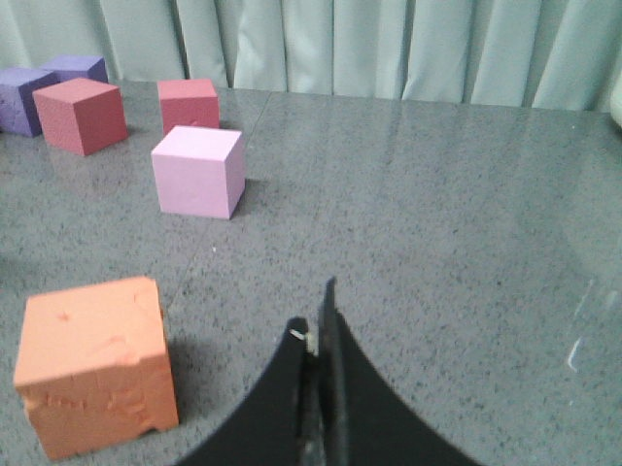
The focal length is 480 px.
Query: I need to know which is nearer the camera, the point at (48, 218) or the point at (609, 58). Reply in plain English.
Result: It's the point at (48, 218).
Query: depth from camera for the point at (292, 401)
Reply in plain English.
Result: 0.08 m from the camera.
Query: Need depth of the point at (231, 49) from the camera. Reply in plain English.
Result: Around 0.71 m.
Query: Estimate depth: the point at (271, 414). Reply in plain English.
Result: About 0.07 m.
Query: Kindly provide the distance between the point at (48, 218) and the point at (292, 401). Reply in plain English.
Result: About 0.40 m.
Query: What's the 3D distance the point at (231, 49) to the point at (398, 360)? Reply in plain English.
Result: 0.56 m
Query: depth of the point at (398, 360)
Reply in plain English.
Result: It's roughly 0.30 m from the lens.
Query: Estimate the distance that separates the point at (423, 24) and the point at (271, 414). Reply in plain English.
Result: 0.66 m
